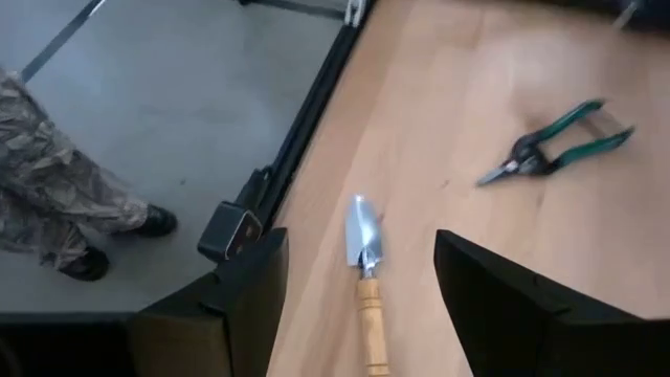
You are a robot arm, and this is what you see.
[INFO] TCP lateral offset to the pale wooden handle at (x=369, y=284): right by 0.7in
[INFO] vertical error from the gripper axis to the pale wooden handle at (x=369, y=284), wrist view: down by 4.7in
[INFO] the trowel at (x=361, y=226) distance to camera: 12.1in
[INFO] fingertip approach distance the pale wooden handle at (x=369, y=284): 5.5in
